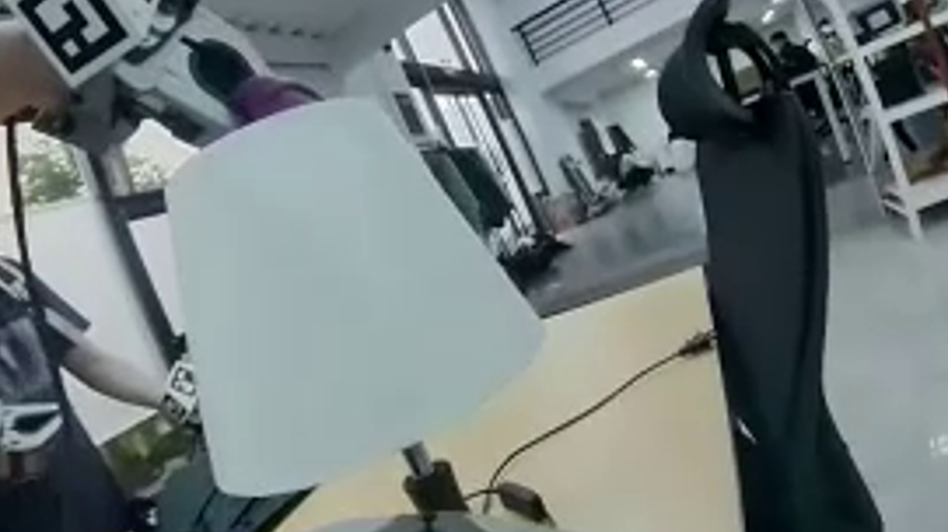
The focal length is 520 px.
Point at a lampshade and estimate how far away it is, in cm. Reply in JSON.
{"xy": [327, 292], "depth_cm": 22.6}
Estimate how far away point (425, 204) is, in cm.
26.3
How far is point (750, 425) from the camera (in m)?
0.55
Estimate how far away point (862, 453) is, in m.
1.19
